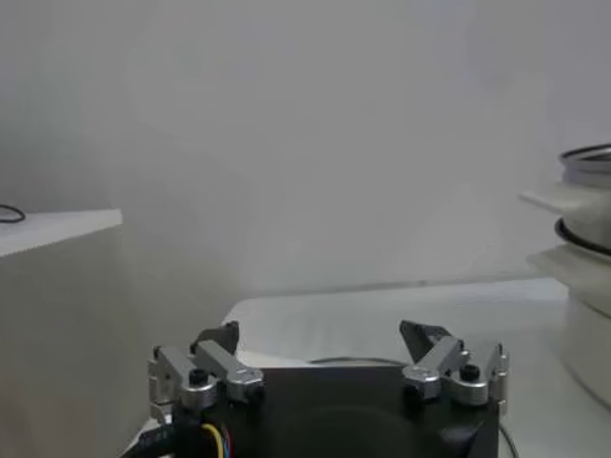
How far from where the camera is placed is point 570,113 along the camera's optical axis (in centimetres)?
62.2

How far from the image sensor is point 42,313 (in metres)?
0.865

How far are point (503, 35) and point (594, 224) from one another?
403mm

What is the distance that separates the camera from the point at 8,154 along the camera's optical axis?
0.797 metres

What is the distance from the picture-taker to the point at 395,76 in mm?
651

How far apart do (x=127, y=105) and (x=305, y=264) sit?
0.430 meters

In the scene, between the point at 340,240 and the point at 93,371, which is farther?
the point at 93,371

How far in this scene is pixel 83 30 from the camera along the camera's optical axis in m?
0.717

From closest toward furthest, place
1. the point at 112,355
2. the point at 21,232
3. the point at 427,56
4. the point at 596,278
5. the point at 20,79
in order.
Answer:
the point at 596,278
the point at 21,232
the point at 427,56
the point at 20,79
the point at 112,355

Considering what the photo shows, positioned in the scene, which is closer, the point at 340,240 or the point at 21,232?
the point at 21,232

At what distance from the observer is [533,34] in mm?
609

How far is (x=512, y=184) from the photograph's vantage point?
0.656 m

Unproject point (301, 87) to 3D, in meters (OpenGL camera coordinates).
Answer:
(-0.006, 0.232, -0.678)

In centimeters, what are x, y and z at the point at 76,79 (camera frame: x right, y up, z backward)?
(-41.8, 27.3, -73.8)

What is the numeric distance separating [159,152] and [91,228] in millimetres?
285

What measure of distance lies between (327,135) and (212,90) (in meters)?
0.214

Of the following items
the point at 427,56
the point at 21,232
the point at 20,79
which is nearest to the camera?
the point at 21,232

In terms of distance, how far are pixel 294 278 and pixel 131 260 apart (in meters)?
0.328

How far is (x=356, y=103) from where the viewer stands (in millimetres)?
669

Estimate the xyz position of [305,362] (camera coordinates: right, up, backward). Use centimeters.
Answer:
(0.0, -16.7, -51.1)

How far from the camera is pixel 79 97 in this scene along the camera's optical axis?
0.746 meters

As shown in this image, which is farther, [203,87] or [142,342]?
[142,342]

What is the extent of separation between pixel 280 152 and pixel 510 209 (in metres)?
0.388
